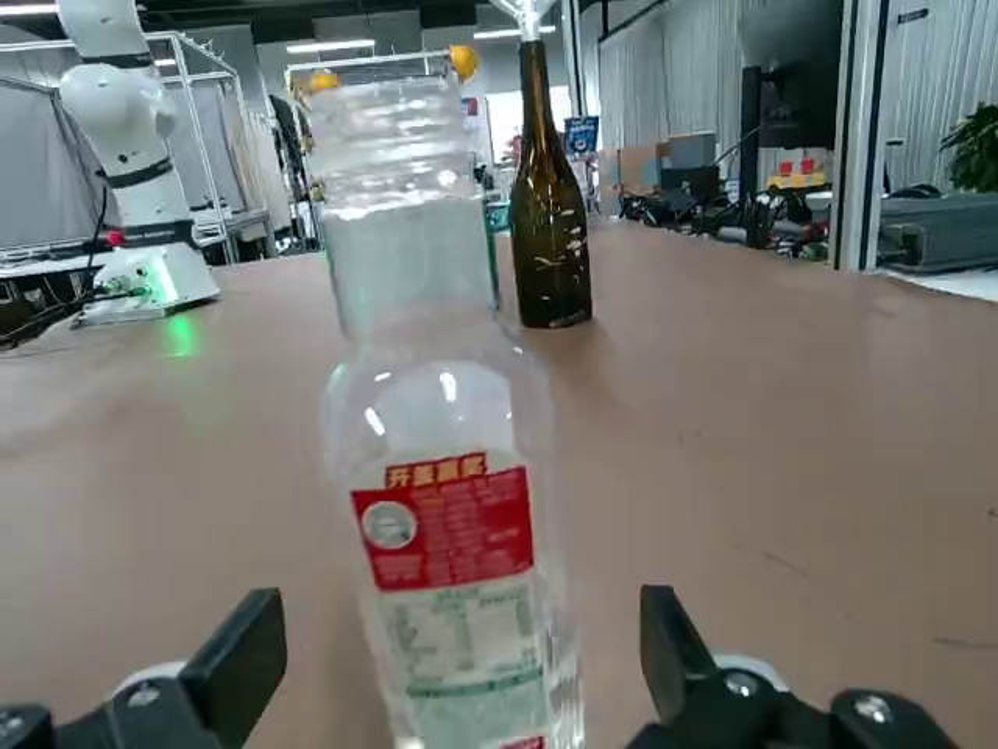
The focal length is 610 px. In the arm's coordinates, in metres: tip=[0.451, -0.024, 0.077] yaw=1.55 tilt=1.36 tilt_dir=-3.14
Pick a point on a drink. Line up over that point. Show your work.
Drink: at (445, 470)
Where the gripper would land: (467, 588)
Error right in the image ~ 0.001 m
Error up in the image ~ -0.008 m, after correcting for the viewing angle (in raw pixels, the point is above the landing spot)
Image right, in the arm's axes = (cos(yaw), sin(yaw)) = (cos(1.55), sin(1.55)) = (0.021, 1.000)
Image up, in the arm's axes = (-sin(yaw), cos(yaw)) = (-1.000, 0.021)
Move = error right * image right + error up * image up = 0.001 * (0.021, 1.000) + (-0.008) * (-1.000, 0.021) = (0.008, 0.001) m
Goal = tip + move = (0.451, -0.024) + (0.008, 0.001) = (0.459, -0.023) m
Distance to move = sqrt(0.008**2 + 0.001**2) = 0.008 m
Lined up already (within 0.02 m)? 0.008 < 0.02, so yes
